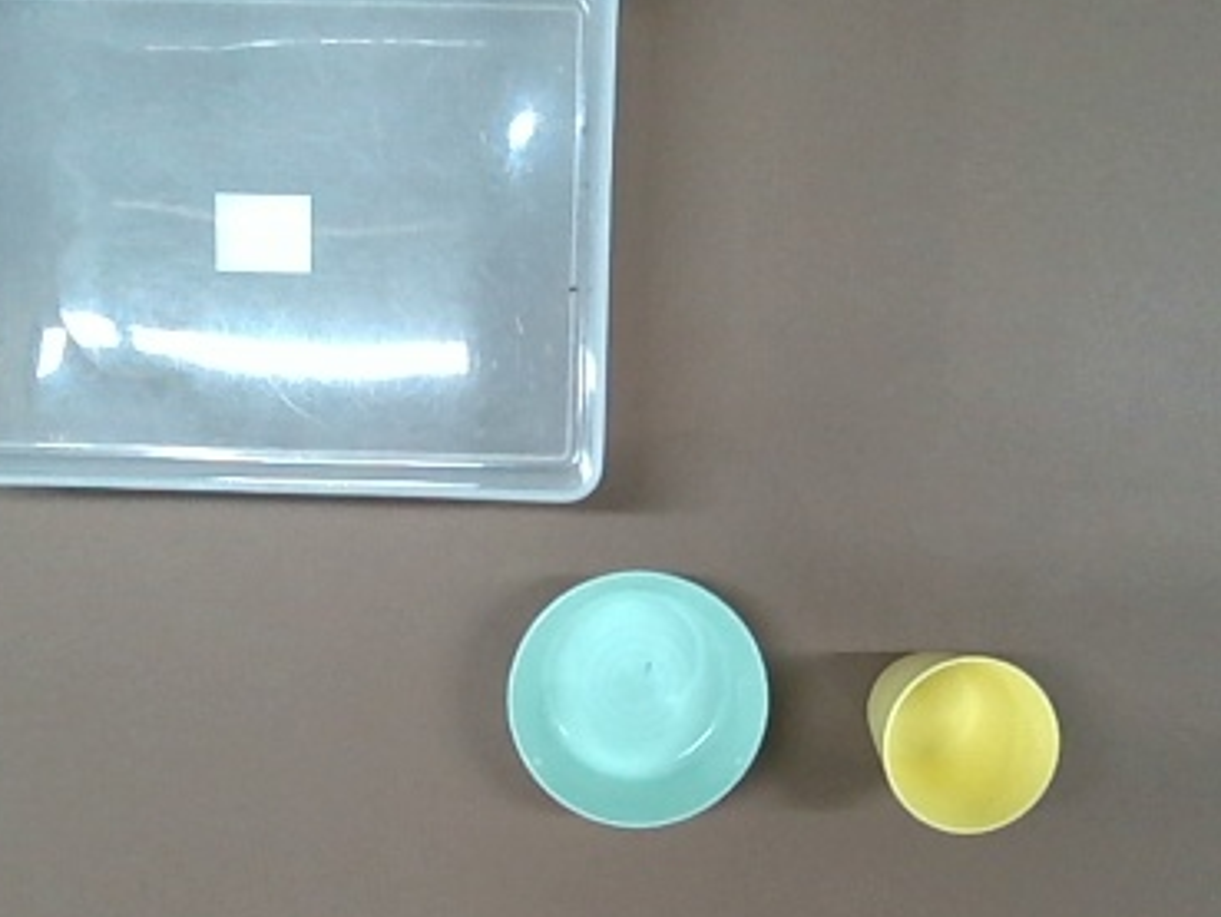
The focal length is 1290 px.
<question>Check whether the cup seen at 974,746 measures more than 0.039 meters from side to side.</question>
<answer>yes</answer>
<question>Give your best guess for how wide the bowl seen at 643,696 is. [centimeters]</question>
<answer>approx. 12.5 centimeters</answer>
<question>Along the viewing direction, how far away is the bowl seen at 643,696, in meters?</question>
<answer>approx. 0.632 meters</answer>
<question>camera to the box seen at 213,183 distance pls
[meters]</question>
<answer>approx. 0.601 meters</answer>
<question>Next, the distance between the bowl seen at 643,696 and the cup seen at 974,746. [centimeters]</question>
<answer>approx. 15.8 centimeters</answer>
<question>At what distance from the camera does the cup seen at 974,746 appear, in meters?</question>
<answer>approx. 0.579 meters</answer>
